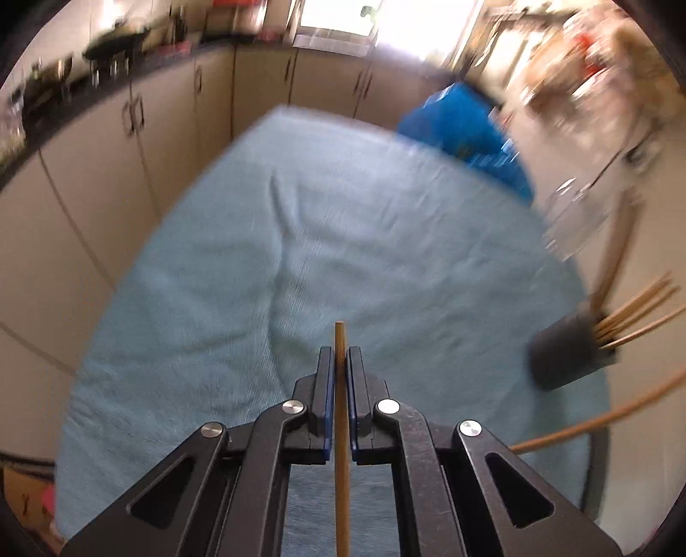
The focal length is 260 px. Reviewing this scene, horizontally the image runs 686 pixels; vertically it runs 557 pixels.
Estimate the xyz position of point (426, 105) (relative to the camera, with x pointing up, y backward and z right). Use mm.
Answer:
(474, -542, 225)

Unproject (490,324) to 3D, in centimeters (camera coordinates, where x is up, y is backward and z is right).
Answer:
(-4.2, -25.5, 16.5)

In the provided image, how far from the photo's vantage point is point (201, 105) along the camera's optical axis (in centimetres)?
91.5

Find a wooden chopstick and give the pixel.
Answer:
[341, 450]

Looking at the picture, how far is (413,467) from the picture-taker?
0.05m

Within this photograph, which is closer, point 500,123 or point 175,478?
point 175,478

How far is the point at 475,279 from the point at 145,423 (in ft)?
1.16

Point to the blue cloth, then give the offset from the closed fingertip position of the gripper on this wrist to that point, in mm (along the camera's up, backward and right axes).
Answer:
[343, 240], offset (82, -136, 3)

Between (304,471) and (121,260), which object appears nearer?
(304,471)

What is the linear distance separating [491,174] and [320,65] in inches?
42.26

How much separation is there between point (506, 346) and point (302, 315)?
220 millimetres

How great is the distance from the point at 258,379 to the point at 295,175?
9.74 inches

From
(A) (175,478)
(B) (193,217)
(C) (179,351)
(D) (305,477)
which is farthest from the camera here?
(B) (193,217)

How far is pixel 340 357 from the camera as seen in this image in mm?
117

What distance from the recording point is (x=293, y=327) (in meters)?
0.20

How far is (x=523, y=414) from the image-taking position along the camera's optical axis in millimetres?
202

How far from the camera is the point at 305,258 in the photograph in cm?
24.2

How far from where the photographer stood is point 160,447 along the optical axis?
0.12m

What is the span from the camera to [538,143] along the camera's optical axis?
2.224ft
